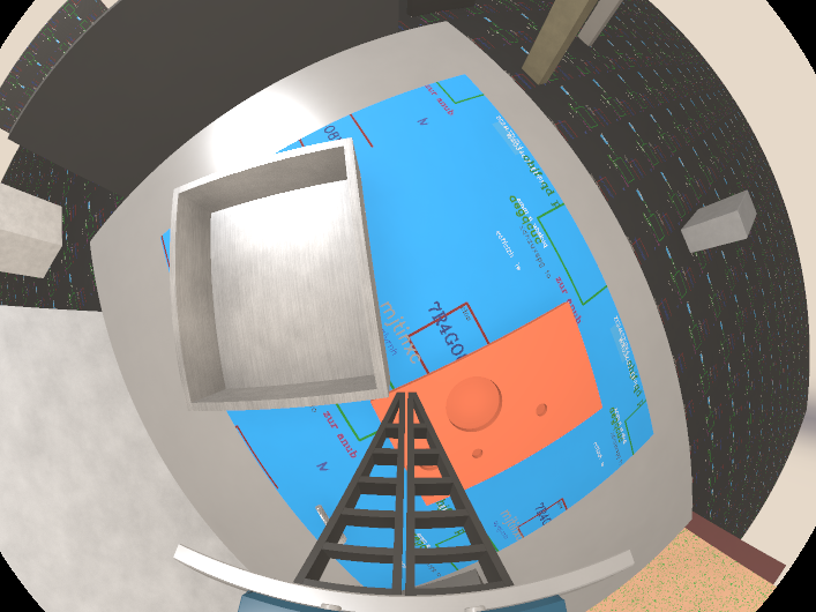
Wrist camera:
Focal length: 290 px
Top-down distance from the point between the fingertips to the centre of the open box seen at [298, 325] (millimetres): 109
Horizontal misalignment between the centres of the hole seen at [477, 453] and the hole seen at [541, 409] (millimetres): 62
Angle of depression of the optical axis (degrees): 86
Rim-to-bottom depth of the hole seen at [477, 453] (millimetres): 5
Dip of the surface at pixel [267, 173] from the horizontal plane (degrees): 90
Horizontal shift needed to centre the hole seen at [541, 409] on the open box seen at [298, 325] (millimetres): 226
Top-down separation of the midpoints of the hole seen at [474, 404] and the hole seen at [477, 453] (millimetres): 42
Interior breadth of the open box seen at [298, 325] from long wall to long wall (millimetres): 130
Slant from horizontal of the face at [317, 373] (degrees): 0
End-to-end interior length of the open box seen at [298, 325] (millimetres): 151
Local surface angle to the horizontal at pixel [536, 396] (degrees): 0
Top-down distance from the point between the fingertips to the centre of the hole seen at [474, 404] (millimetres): 62
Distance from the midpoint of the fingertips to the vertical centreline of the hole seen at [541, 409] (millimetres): 118
